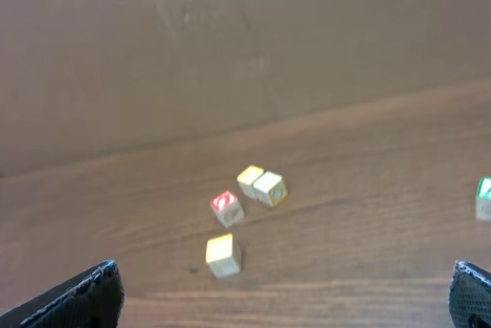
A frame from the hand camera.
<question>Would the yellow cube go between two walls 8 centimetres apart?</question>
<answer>yep</answer>
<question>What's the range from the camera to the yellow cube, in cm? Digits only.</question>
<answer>36.7</answer>
